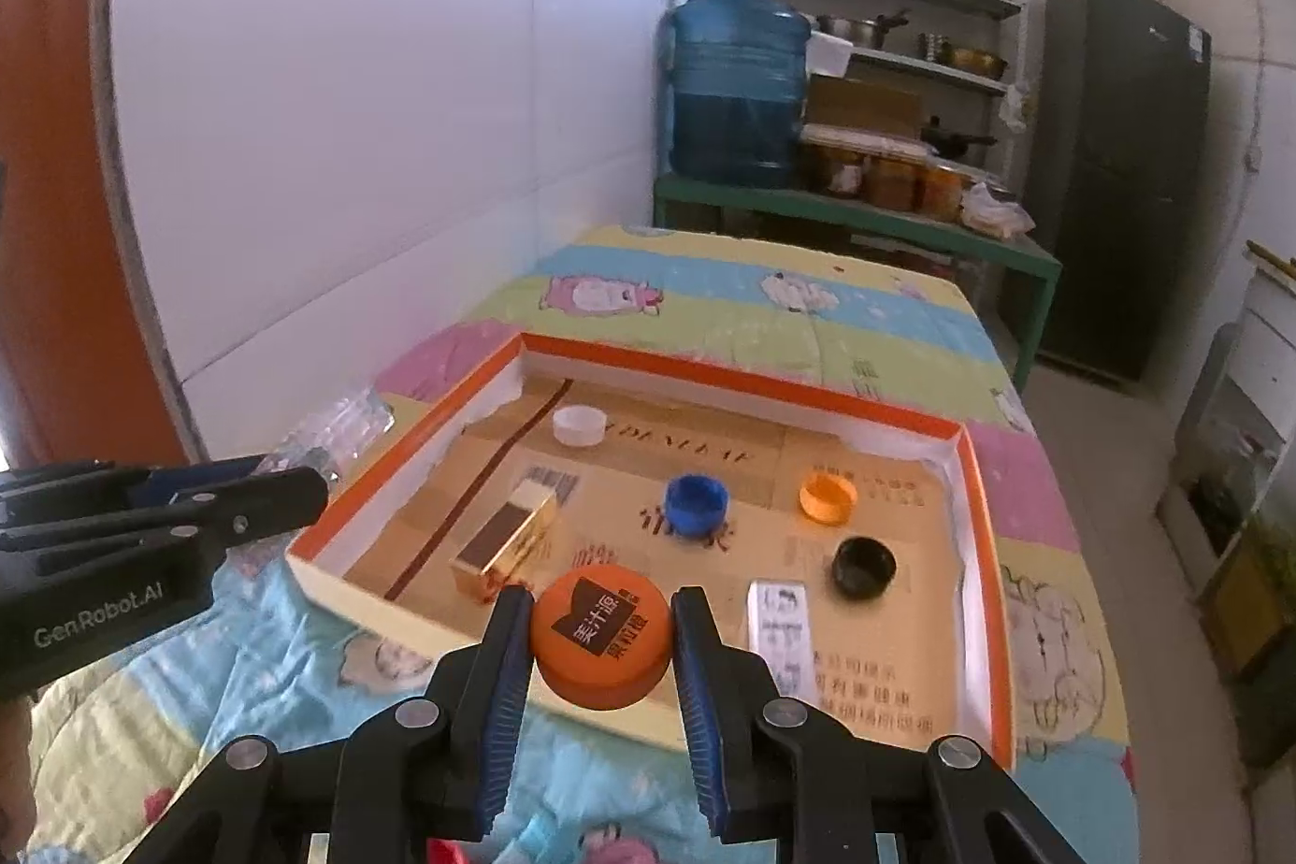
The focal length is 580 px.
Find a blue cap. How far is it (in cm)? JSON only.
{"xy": [698, 503], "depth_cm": 28.1}
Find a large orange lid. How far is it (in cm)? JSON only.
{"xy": [598, 633], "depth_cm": 11.0}
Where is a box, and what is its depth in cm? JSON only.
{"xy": [838, 102], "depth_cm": 92.7}
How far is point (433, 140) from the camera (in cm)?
40.7
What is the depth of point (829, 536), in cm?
27.3
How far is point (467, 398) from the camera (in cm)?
34.1
